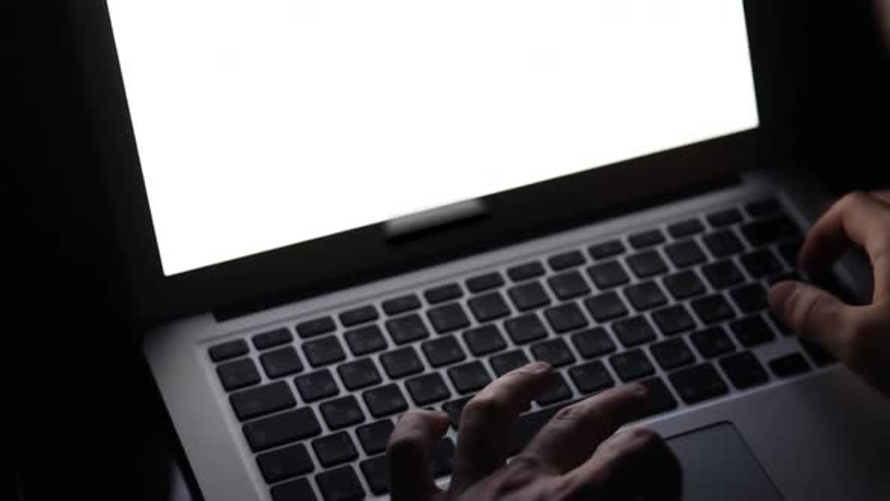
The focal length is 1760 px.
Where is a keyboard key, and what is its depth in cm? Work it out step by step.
Position in the image: (281, 429)
Endpoints: (246, 436), (317, 420)
Apparent span = √((317 − 246)² + (436 − 420)²) = 73 px
Physical span ≈ 2.9 cm
Distance from the camera = focal length × physical span ÷ apparent span = 1760 × 2.9 ÷ 73 = 69.9 cm
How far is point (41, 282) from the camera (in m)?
0.765
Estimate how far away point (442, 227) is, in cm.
76.7
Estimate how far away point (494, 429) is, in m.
0.660
